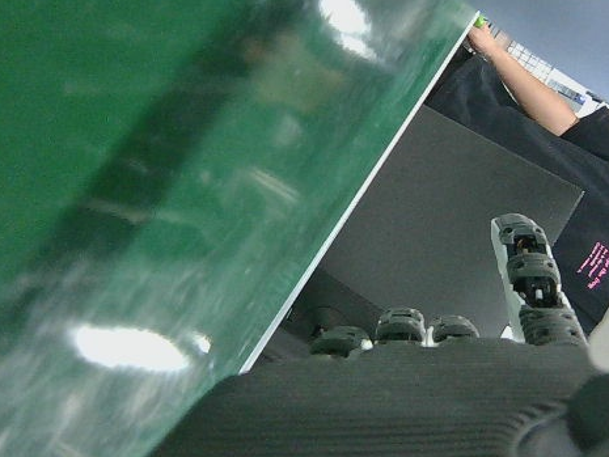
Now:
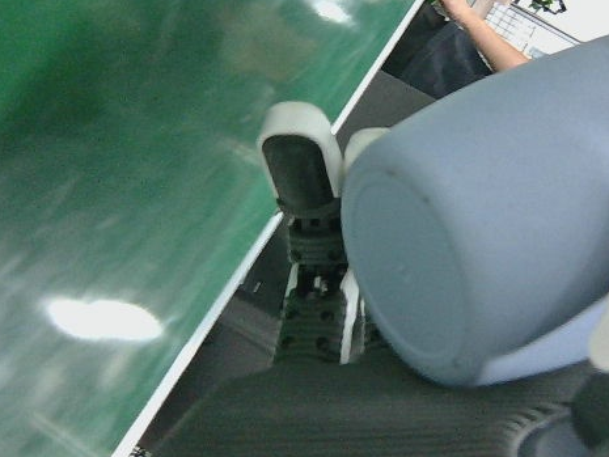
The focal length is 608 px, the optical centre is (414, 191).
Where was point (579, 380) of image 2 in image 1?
on the gripper
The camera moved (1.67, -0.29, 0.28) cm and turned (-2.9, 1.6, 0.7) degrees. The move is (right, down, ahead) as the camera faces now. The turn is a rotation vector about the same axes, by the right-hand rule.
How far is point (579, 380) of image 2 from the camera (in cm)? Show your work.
Match in image 1: it moves with the camera, so can't triangulate
Depth by eye ≈ 9.5 cm
